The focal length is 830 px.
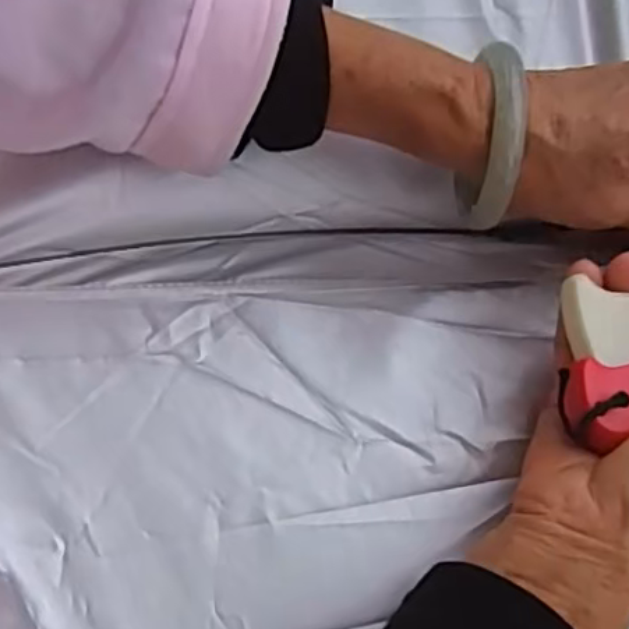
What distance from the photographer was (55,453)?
1.037 ft

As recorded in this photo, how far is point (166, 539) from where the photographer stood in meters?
0.31

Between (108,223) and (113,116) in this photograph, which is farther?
(108,223)

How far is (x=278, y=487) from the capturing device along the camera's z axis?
32.4 centimetres

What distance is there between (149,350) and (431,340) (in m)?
0.12

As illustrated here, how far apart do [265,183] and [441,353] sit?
106 mm

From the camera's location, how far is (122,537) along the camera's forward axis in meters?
0.31

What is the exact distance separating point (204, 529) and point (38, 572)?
0.197ft

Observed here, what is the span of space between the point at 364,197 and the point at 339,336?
0.07 metres

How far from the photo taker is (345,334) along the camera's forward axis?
352 mm

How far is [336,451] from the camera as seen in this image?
1.084 feet

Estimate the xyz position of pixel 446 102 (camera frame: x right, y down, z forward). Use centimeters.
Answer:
(4.7, -7.4, 30.0)

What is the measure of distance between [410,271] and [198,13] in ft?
0.46

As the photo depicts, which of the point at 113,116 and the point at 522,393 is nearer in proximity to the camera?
the point at 113,116

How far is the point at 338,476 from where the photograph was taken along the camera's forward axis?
328 millimetres

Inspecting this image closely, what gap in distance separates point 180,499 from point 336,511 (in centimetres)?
6.1

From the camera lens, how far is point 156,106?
291 millimetres

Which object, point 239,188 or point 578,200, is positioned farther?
point 239,188

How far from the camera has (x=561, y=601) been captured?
0.866 ft

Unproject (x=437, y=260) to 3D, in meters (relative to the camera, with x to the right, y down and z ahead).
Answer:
(0.055, -0.024, 0.372)

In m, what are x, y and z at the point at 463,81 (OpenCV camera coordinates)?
(0.054, -0.083, 0.304)
